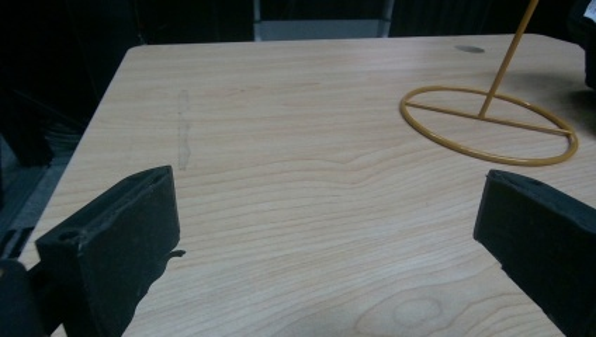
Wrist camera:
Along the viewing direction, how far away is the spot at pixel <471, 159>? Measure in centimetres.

24.9

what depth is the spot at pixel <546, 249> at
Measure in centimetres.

6.9

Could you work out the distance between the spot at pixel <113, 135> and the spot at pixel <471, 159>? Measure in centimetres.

30.2

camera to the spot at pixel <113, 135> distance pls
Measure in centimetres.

26.1

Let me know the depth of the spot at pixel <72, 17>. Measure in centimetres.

104.6

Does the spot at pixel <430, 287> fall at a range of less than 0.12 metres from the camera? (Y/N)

N

